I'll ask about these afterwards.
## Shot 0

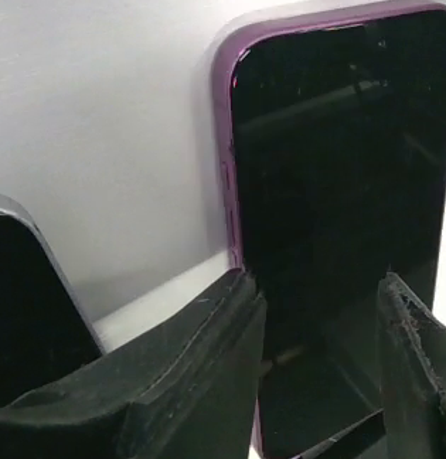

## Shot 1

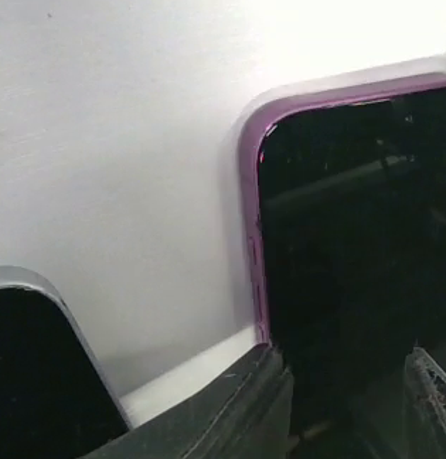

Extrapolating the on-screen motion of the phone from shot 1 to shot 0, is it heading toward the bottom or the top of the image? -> the top
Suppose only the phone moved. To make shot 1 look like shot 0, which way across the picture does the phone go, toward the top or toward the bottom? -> toward the top
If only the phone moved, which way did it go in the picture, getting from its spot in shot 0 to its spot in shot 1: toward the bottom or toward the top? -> toward the bottom
